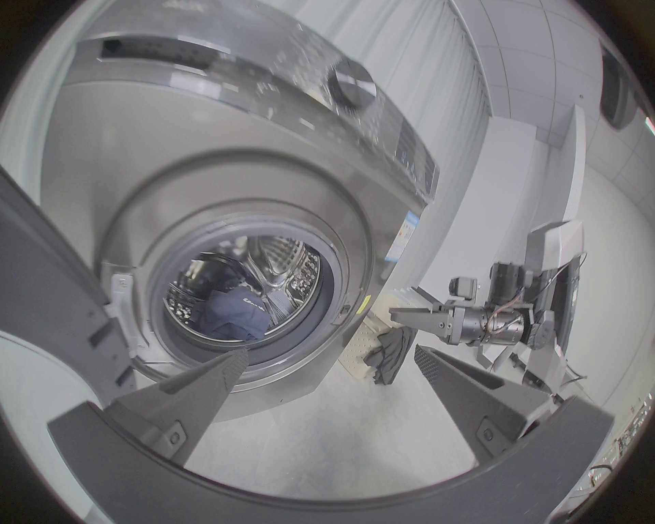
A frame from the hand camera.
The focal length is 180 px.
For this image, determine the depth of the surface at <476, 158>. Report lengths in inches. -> Roughly 66.6 inches from the viewpoint.
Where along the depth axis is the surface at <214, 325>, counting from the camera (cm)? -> The surface at <214, 325> sits about 35.9 centimeters away.
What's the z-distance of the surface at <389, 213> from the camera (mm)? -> Somewhere near 296 millimeters.
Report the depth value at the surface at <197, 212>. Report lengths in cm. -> I'd say 14.9 centimeters.
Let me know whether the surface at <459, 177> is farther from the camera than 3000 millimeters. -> no
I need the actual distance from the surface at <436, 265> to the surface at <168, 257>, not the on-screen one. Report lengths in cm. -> Looks like 266.5 centimeters.
